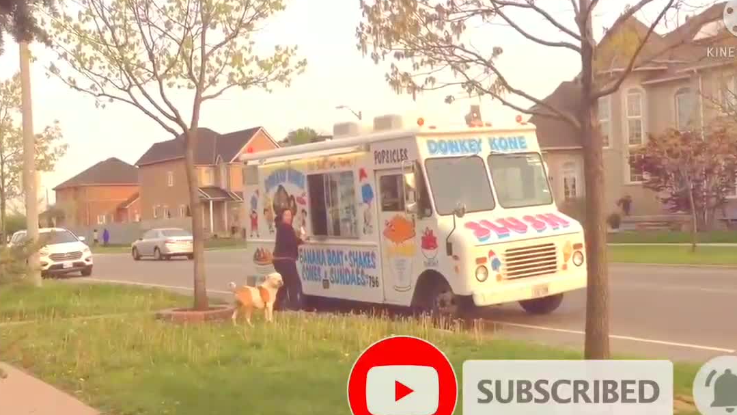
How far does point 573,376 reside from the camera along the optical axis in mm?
5050

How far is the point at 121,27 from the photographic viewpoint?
43.7ft

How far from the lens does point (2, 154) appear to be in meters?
28.0

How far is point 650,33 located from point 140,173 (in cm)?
6247

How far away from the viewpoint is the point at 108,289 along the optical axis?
60.3 feet

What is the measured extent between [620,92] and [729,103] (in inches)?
254

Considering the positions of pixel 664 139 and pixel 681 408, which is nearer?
pixel 681 408

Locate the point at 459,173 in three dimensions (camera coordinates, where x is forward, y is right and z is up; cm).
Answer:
(1216, 122, 46)

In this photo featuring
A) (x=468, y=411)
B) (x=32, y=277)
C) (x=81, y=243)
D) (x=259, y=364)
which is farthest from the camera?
(x=81, y=243)

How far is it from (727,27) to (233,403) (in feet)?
14.9

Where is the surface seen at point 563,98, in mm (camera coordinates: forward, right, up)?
(8592, 1843, 1028)

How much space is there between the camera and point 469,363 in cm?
490

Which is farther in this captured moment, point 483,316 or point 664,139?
point 664,139

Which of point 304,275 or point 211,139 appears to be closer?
point 304,275

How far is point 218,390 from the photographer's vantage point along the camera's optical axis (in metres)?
7.57

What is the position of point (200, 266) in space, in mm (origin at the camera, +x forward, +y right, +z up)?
(13045, -2413, -844)

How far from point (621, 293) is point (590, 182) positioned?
398 inches

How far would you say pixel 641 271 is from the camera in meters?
20.4

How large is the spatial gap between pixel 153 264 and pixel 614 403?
30319mm

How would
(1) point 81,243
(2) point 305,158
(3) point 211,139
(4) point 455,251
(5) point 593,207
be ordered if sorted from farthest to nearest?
(3) point 211,139
(1) point 81,243
(2) point 305,158
(4) point 455,251
(5) point 593,207

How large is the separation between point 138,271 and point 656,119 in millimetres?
20193

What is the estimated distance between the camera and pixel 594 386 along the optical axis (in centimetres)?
525

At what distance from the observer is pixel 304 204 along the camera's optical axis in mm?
14381
